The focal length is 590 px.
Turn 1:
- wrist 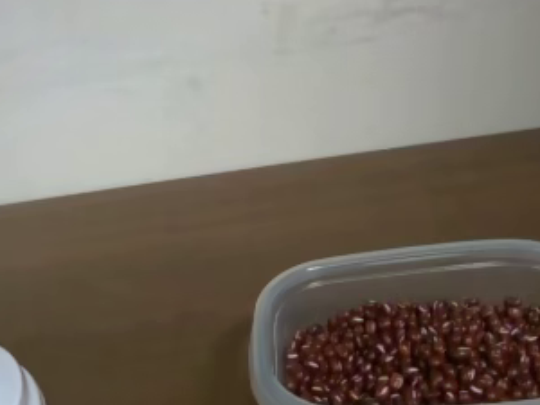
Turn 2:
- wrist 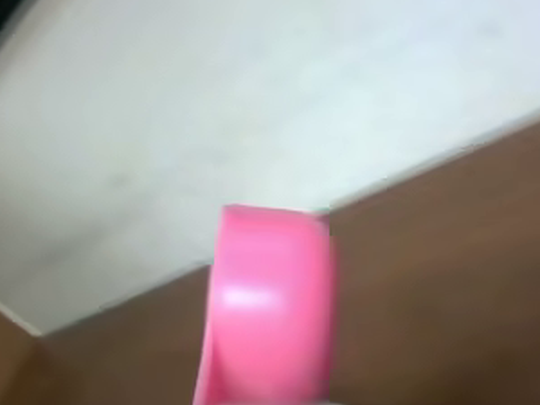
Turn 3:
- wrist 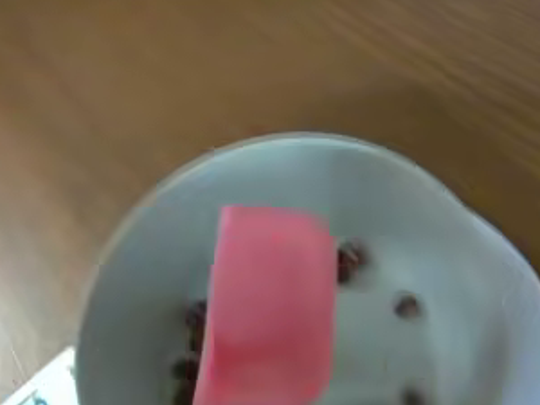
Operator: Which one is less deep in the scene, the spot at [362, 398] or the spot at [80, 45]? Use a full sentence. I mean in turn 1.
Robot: From the camera's viewpoint, the closer of the spot at [362, 398] and the spot at [80, 45] is the spot at [362, 398].
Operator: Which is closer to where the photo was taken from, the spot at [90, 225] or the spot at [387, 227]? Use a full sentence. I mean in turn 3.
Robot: Depth-wise, of the spot at [90, 225] and the spot at [387, 227], the nearer is the spot at [387, 227].
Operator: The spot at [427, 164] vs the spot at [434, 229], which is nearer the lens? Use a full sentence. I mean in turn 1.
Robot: Of the spot at [427, 164] and the spot at [434, 229], nearest the camera position is the spot at [434, 229].
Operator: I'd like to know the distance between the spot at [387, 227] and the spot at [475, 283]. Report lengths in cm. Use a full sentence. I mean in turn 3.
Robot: Between the spot at [387, 227] and the spot at [475, 283], the distance is 3.3 cm.
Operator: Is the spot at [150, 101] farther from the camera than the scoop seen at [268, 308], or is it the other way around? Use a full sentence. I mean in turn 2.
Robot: Out of the spot at [150, 101] and the scoop seen at [268, 308], the one further from the camera is the spot at [150, 101].
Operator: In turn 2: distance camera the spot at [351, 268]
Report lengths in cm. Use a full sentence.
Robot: From the look of it, the spot at [351, 268] is 57.1 cm from the camera.
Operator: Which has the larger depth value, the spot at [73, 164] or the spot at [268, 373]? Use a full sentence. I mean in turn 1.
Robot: Of the spot at [73, 164] and the spot at [268, 373], the more distant from the viewpoint is the spot at [73, 164].
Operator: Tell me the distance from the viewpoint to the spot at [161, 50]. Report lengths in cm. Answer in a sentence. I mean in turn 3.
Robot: The distance from the camera to the spot at [161, 50] comes out to 35.1 cm.
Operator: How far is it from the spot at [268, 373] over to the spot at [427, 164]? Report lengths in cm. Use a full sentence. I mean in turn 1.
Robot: As the crow flies, the spot at [268, 373] to the spot at [427, 164] is 38.1 cm.
